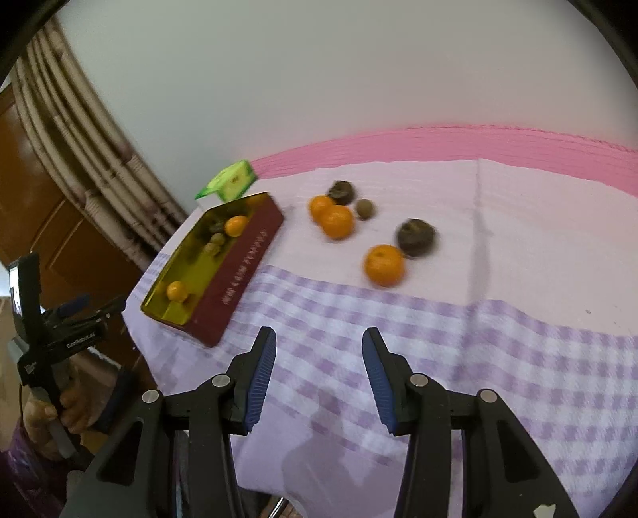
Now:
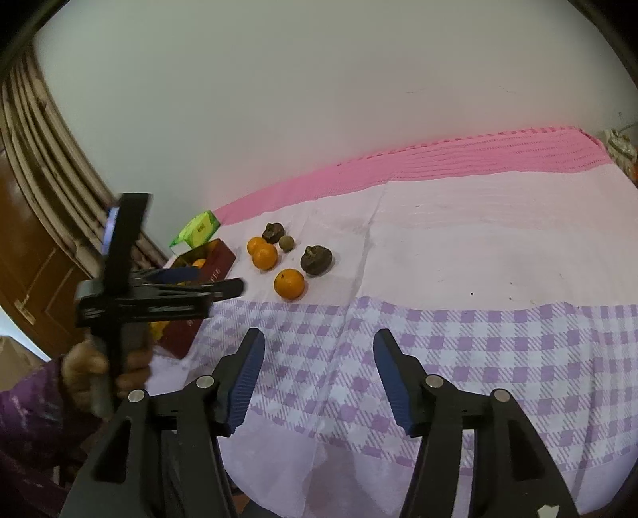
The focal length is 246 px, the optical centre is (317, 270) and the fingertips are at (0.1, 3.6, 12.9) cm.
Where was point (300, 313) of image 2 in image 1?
[400, 308]
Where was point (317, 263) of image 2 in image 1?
[423, 243]
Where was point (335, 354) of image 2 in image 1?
[468, 374]
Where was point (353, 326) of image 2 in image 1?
[490, 339]
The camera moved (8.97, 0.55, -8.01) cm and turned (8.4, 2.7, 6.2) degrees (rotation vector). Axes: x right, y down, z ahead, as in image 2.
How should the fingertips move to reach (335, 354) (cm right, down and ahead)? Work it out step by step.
Same point in image 1: (468, 374)
Lens distortion: too large to triangulate
Depth by eye: about 21.3 cm
Right of the camera: about 1.6 cm
Down from the camera: about 7.6 cm
Offset = (right, down, depth) - fingertips = (1.6, 7.6, 21.3) - (0.1, 3.6, 12.9) = (1.5, 4.0, 8.4) cm
If I closed now, would that point be between the fingertips? no
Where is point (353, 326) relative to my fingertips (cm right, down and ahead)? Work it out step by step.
Same point in image 1: (490, 339)
Lens distortion: too large to triangulate
Depth by eye: about 22.0 cm
Right of the camera = (x - centre x) * depth / focal length = (353 - 317) * 22.0 / 246 = 3.2 cm
Down from the camera = (y - centre y) * depth / focal length = (326 - 270) * 22.0 / 246 = 5.0 cm
Offset = (right, down, depth) - fingertips = (3.2, 5.0, 22.0) - (0.1, 3.6, 12.9) = (3.1, 1.4, 9.1) cm
If I closed now, would that point be between the fingertips? no
